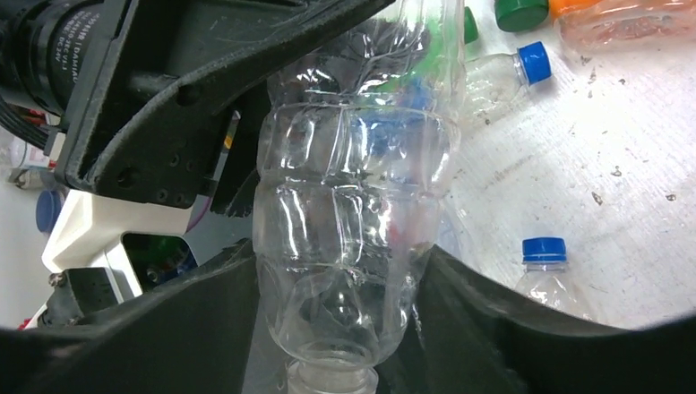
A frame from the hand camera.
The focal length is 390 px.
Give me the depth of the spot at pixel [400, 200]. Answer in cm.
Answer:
11.7
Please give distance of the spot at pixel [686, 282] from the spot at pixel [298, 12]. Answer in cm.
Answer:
31.5
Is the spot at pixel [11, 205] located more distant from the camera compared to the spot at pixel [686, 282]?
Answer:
yep
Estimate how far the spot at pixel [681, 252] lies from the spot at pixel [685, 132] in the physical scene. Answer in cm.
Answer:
8.5
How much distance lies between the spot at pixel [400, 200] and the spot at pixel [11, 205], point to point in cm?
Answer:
87.3
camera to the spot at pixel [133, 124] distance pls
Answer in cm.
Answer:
11.4
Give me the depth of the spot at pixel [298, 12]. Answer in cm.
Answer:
12.1
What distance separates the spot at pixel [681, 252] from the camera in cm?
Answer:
27.3
